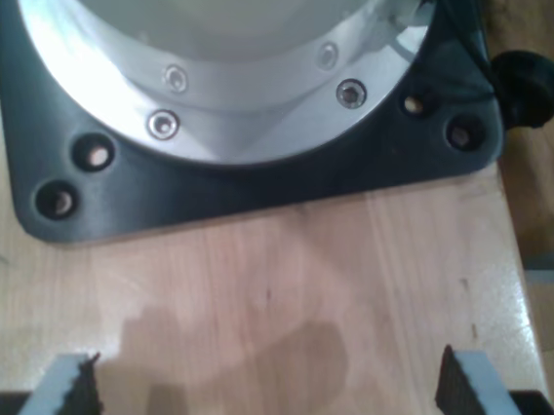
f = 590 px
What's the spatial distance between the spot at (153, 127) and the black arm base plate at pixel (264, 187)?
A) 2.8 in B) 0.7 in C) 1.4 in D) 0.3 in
C) 1.4 in
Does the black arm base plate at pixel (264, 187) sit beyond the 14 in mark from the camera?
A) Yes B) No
B) No
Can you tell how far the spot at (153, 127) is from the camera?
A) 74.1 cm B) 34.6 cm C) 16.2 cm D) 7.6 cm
C) 16.2 cm
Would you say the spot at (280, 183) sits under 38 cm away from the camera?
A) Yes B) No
A) Yes
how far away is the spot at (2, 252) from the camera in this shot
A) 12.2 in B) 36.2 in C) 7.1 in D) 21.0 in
C) 7.1 in
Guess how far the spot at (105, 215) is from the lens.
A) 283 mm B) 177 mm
B) 177 mm
